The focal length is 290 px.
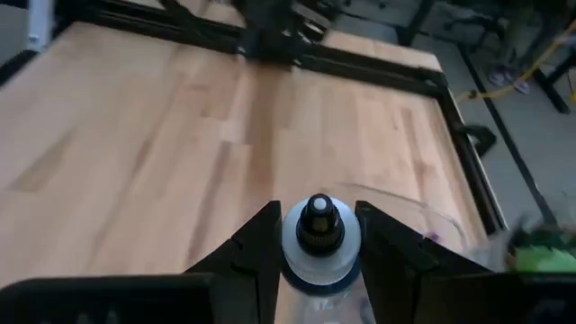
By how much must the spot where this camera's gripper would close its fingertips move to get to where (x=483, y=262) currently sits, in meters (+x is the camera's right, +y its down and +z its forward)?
(0.167, 0.074, 0.159)

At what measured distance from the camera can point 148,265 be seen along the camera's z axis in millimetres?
308

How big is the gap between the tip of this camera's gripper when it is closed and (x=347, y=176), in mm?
338

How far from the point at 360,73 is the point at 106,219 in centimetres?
50.4

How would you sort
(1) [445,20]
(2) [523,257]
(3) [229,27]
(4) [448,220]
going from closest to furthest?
(2) [523,257], (4) [448,220], (3) [229,27], (1) [445,20]

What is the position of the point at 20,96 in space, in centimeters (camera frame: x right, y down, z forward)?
(-37.9, -9.1, 40.1)

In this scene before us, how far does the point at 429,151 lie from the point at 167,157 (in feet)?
1.401

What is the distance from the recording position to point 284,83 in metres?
0.543

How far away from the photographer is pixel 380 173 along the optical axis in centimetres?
45.7

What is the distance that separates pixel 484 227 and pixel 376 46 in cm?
47.2

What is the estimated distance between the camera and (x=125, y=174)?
366 millimetres

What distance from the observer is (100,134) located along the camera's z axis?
393 mm

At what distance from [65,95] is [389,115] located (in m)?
0.529

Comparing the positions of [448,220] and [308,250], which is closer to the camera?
[308,250]

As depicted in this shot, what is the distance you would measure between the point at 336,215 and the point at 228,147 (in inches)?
14.04

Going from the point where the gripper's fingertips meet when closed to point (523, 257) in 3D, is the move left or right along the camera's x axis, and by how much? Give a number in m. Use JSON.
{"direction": "right", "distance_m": 0.184}

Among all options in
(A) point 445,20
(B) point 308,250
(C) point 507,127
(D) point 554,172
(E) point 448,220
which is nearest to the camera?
(B) point 308,250

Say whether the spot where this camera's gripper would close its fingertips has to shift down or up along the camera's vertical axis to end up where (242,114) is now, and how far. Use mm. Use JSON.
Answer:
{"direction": "up", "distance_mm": 95}

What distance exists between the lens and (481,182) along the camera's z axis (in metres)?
0.471

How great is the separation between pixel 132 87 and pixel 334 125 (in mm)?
331

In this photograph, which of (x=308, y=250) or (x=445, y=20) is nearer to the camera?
(x=308, y=250)

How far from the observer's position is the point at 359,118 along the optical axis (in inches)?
20.73

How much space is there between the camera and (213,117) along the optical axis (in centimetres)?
45.4

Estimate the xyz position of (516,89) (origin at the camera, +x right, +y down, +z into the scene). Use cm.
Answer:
(192.7, -62.9, 249.0)

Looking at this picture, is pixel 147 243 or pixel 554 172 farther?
pixel 554 172

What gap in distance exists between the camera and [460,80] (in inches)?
93.80

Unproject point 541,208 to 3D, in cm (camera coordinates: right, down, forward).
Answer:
(144.3, 26.7, 167.4)
